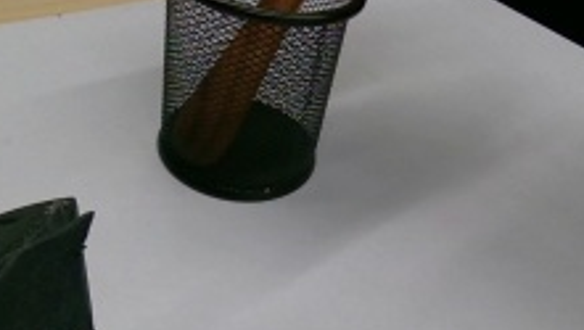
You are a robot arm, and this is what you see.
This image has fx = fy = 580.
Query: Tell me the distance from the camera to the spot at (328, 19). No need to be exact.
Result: Approx. 0.23 m
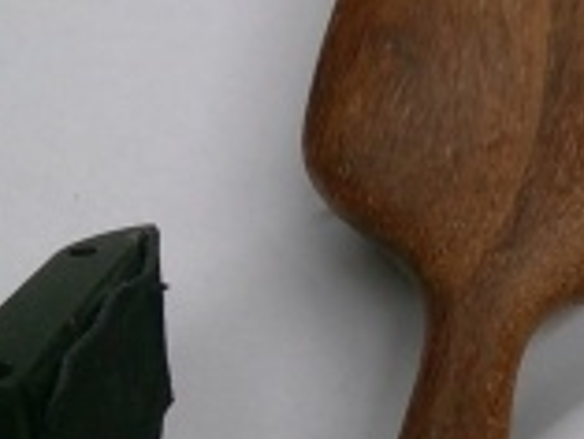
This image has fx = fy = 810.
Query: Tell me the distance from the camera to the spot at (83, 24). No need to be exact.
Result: Approx. 0.21 m
